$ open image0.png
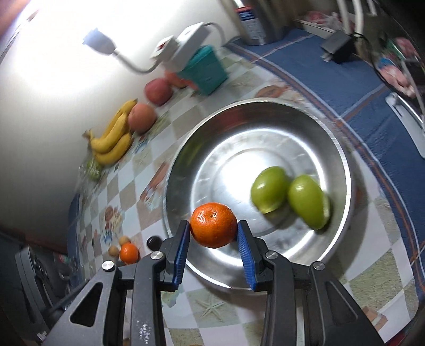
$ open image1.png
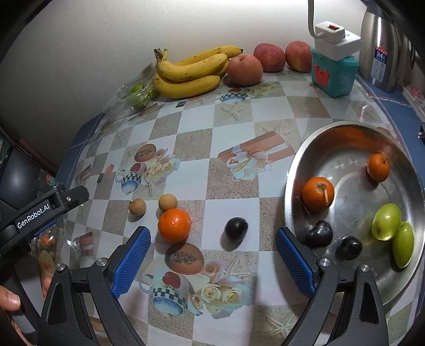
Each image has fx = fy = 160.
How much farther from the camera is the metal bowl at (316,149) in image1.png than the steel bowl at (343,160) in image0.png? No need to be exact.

4 cm

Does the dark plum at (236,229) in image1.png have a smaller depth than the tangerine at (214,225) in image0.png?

no

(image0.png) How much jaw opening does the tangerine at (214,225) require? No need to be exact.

3 cm

